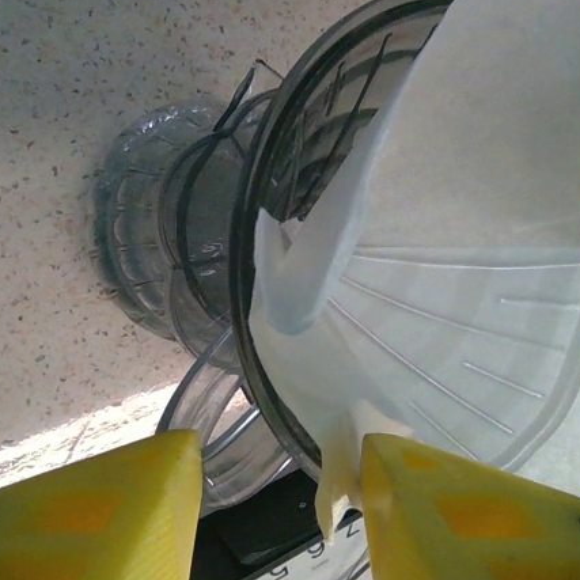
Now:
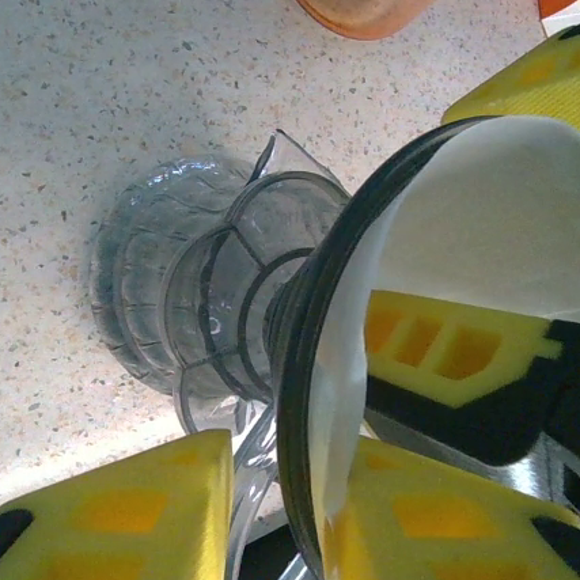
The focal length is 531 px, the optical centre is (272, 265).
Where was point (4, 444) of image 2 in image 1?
[15, 394]
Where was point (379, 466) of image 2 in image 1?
on the gripper
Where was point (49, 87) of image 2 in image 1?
[30, 42]
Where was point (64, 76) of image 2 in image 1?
[44, 30]
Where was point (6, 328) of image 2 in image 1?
[7, 283]
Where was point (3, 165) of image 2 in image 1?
out of view
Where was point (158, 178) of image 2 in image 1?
[146, 129]
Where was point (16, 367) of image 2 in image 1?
[20, 321]
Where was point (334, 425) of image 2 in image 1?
moved
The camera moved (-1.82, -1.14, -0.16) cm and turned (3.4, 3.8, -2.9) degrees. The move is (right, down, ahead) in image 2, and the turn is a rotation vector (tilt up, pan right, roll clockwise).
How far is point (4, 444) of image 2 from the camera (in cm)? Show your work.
Match in image 1: (15, 394)
Lens distortion: small
Without the rotation = (15, 394) rotated by (-3.4, -3.8, 2.9) degrees = (-42, 418)
Parallax in x = -42 − 4 = -46 px
Pixels from centre = -42 − 272 = -314 px
Depth = (focal length × move right − pixels from centre × move ahead) / parallax = (531 × (-1.82) − (-314) × (-0.16)) / (-46) = (-966.42 − 50.24) / (-46) = -1016.66 / (-46) = 22.1 cm
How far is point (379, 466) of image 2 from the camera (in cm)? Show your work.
Match in image 1: it moves with the camera, so can't triangulate
Depth ≈ 7.5 cm
